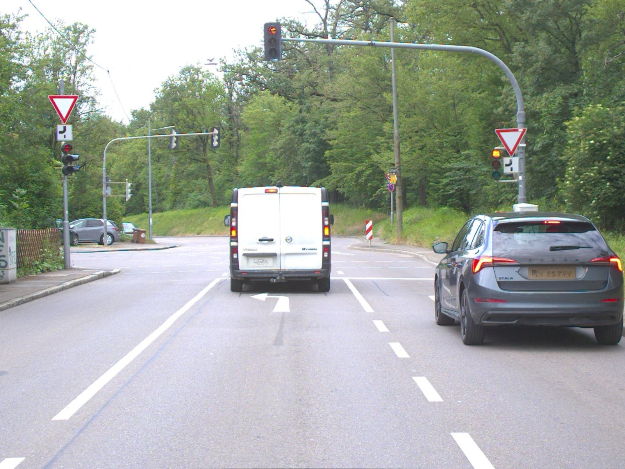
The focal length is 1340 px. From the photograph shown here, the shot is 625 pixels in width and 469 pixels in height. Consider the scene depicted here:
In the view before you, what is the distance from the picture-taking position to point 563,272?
1367 centimetres

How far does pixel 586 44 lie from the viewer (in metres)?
43.6

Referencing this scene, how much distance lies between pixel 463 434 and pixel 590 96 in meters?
34.1

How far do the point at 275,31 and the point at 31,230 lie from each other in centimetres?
819

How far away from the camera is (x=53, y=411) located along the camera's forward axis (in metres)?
10.5

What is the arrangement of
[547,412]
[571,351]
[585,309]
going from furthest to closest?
[571,351], [585,309], [547,412]

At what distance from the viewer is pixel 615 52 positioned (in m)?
41.0

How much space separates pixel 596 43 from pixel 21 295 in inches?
897

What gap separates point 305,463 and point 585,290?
20.4 feet

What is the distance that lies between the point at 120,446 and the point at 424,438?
6.89ft

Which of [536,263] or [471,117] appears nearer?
[536,263]

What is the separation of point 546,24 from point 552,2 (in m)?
0.92

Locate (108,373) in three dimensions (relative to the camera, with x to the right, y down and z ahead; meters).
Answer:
(-1.96, 1.32, 12.79)

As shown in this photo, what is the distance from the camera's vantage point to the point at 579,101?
4164 centimetres

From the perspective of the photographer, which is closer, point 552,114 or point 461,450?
point 461,450

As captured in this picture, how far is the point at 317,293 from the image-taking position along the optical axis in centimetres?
2541

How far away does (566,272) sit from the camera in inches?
538

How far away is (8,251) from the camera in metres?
27.2

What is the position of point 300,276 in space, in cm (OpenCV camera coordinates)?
(-21, 74, 2397)

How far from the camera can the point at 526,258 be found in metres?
13.8

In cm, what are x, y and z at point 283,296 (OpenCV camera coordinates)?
(-54, 114, 2490)

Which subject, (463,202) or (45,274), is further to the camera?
(463,202)

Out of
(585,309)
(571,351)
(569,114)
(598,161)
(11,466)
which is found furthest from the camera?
(569,114)
